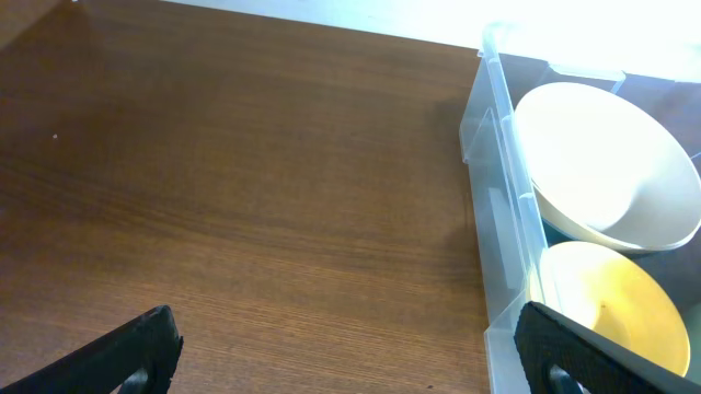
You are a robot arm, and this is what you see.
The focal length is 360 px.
1. teleop check: sideways distance from claw to the yellow bowl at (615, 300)? Use a full sentence.
The lateral offset of the yellow bowl from the gripper fingertips is 9.5 inches right.
2. Tool tip moves 3 inches along its heading. Still short of the yellow bowl afterwards?
yes
